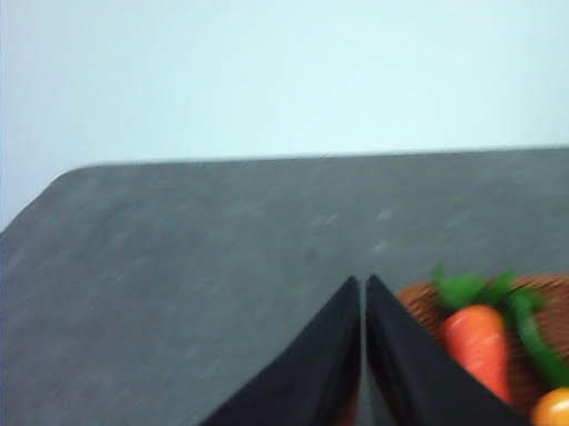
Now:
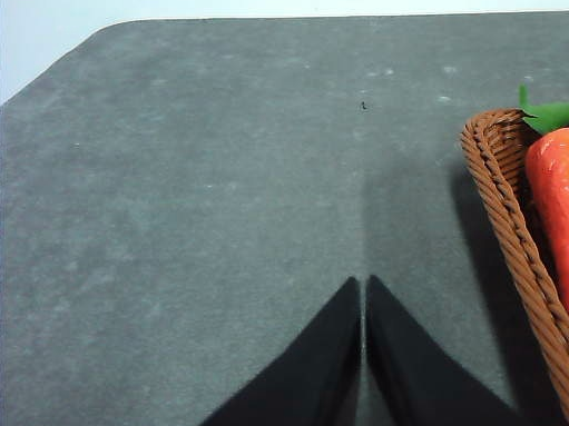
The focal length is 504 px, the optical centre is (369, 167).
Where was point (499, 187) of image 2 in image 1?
hidden
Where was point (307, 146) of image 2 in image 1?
[260, 304]
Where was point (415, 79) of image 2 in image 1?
[355, 226]
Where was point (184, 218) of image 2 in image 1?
[148, 390]
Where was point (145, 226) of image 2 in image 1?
[112, 400]
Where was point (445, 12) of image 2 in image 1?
[381, 153]
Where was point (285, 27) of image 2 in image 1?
[238, 169]
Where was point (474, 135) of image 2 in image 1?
hidden
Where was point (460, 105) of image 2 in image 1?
[394, 253]
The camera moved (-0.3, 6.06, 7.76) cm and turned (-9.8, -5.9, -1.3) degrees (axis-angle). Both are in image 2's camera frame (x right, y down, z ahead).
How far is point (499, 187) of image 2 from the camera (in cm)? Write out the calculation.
In image 1: hidden, so can't triangulate
Depth by eye ≈ 25.3 cm
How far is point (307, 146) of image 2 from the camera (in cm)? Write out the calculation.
In image 1: (260, 304)
Lens distortion: small
Without the rotation = (260, 304) rotated by (9.8, 5.9, 1.3) degrees = (314, 211)
Shift in y = 211 − 146 = 65 px
Pixels from centre = 211 − 167 = 44 px
Depth = (focal length × move down − pixels from centre × move ahead) ÷ shift = (504 × 6.06 − 44 × 7.76) ÷ 65 = (3054.24 − 341.44) ÷ 65 = 2712.8 ÷ 65 = 41.7 cm
